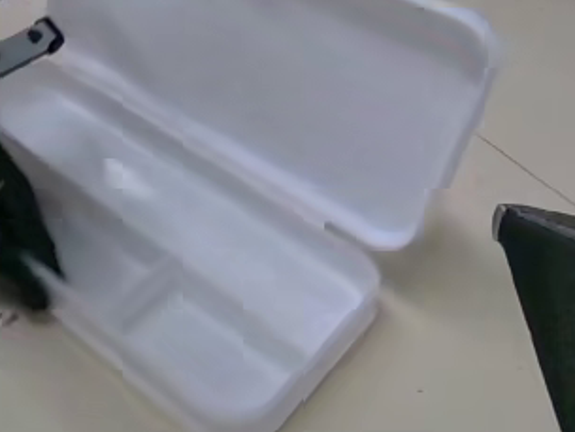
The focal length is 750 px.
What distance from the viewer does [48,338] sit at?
24.6 centimetres

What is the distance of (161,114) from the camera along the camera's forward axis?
1.029 feet

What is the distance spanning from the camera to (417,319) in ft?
0.898

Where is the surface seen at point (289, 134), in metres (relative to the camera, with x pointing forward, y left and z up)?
(0.290, 0.000, 0.032)

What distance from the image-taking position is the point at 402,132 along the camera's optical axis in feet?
0.875

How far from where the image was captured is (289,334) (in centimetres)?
25.7

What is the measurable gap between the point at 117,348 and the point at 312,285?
0.241 feet

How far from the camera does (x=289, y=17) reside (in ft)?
0.899

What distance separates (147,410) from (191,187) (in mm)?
94

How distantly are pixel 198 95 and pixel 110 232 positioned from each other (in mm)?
71

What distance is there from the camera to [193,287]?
26.5cm

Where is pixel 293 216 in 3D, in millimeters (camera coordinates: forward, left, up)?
(282, -2, 0)

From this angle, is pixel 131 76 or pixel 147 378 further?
pixel 131 76

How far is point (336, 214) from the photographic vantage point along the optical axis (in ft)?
0.931

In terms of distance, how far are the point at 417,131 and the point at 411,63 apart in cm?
2.4

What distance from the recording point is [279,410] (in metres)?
0.240

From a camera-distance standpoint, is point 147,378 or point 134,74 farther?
point 134,74

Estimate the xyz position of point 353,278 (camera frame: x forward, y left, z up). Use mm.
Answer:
(275, -23, -22)

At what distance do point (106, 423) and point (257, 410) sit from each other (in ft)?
0.155
